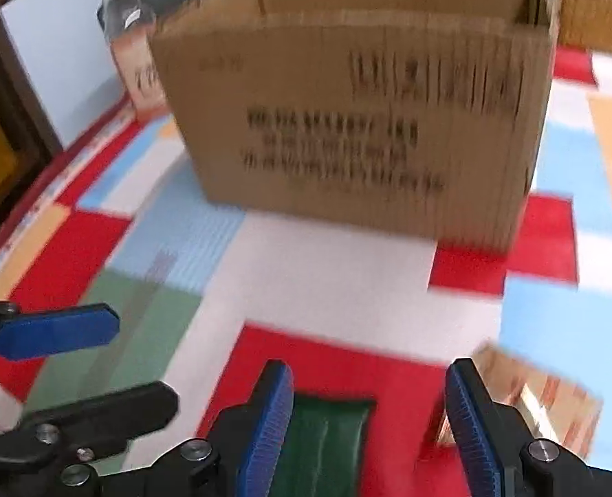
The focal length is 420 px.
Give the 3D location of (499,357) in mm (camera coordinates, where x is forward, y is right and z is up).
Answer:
(183, 92, -53)

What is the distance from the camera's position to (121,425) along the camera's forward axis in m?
0.12

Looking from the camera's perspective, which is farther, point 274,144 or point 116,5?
point 116,5

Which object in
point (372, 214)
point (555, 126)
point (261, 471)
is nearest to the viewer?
point (261, 471)

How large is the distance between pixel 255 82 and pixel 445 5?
162 millimetres

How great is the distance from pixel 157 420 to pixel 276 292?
0.491 feet

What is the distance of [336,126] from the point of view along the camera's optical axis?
22.3cm

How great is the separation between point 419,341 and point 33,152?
120.6 centimetres

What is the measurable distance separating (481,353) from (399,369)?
0.146ft

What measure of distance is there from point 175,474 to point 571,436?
16.0cm

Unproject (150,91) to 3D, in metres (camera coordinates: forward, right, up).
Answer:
(0.440, -0.183, 0.177)

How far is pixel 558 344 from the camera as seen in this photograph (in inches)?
7.98

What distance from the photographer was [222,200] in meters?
0.32

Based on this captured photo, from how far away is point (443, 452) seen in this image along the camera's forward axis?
182 millimetres

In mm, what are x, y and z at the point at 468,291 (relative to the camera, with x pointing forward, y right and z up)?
(239, 96, -26)

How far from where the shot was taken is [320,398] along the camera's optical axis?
20.5 cm

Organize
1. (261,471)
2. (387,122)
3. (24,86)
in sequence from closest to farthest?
(261,471), (387,122), (24,86)

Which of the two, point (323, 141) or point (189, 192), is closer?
point (323, 141)

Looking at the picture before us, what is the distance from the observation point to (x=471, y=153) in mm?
199

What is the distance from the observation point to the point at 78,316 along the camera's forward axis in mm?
153

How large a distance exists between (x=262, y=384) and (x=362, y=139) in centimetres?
15.4

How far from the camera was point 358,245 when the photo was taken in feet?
0.92

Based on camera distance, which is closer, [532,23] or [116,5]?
[532,23]
